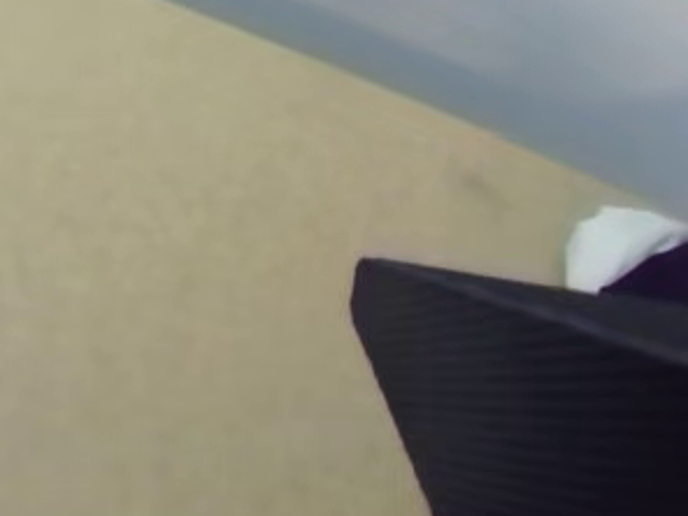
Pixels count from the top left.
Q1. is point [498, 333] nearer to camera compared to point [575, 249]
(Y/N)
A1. Y

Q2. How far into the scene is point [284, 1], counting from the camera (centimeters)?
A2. 56.5cm

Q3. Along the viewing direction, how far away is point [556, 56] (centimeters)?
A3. 56.0cm

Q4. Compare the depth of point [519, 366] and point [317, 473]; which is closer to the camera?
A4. point [519, 366]

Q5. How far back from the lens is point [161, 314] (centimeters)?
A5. 34.6cm

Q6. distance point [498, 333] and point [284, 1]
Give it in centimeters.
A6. 52.4cm

